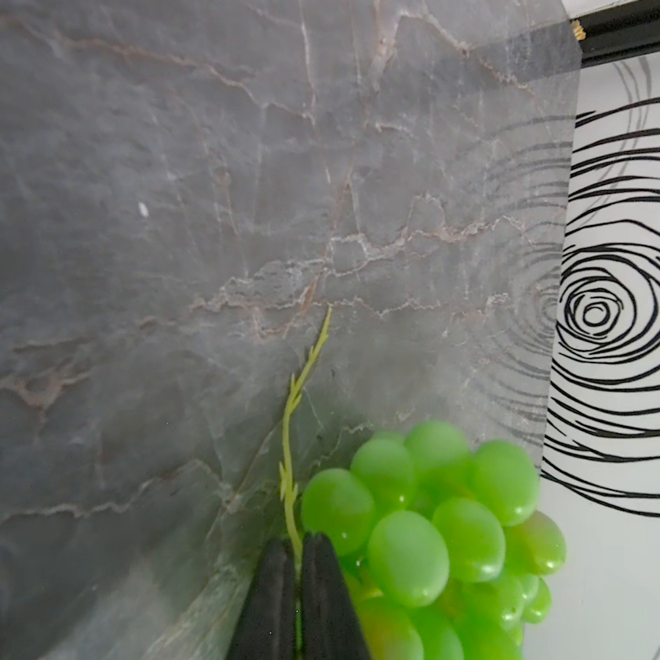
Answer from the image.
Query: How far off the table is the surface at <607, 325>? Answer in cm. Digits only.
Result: 2.5
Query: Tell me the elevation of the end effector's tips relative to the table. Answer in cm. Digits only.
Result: 2.1
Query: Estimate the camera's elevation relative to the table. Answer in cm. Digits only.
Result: 8.1
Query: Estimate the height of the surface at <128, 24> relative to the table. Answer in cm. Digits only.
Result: 0.0
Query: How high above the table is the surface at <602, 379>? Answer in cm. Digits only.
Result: 2.6
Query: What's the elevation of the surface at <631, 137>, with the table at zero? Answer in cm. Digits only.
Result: 2.9
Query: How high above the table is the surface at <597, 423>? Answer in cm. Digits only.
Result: 2.5
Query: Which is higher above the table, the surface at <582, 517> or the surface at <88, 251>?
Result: surface at <582, 517>
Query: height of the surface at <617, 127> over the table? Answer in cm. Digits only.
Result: 1.8
